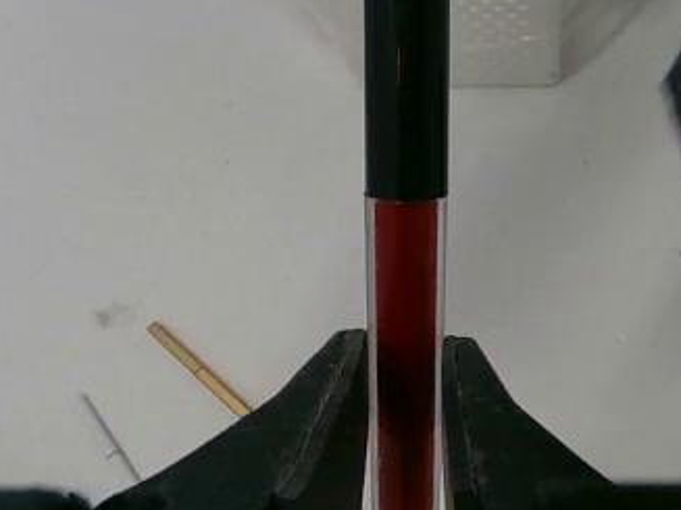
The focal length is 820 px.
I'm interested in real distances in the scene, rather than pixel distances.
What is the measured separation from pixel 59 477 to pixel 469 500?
39.9 centimetres

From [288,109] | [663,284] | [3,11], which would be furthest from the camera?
[3,11]

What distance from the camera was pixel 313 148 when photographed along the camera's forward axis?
470mm

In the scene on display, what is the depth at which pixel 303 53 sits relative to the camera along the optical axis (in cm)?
49.8

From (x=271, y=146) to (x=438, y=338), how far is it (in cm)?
35.0

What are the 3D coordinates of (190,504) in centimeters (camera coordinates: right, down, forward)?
(-1.3, 2.2, 7.5)

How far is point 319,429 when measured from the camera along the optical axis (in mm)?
98

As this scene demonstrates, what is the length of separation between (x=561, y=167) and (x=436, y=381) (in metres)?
0.31

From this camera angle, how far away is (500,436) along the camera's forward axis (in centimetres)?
9.4

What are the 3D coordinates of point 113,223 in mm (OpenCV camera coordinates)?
(-128, -18, 484)

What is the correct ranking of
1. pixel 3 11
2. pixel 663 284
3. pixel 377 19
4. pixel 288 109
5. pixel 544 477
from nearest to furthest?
pixel 544 477 → pixel 377 19 → pixel 663 284 → pixel 288 109 → pixel 3 11

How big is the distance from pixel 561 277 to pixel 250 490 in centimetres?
34.6

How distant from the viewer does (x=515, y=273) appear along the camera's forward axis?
16.22 inches

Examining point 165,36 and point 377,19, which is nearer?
point 377,19

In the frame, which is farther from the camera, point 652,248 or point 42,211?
point 42,211

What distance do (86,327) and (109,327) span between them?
1.4 cm

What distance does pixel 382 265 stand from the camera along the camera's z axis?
0.441 ft

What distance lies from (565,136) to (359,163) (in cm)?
11.5

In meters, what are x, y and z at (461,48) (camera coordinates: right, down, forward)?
(0.064, -0.109, 0.426)

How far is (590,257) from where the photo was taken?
405mm

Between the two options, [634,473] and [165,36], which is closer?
[634,473]

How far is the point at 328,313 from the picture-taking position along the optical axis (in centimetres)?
43.0

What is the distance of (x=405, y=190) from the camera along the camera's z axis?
0.422 ft
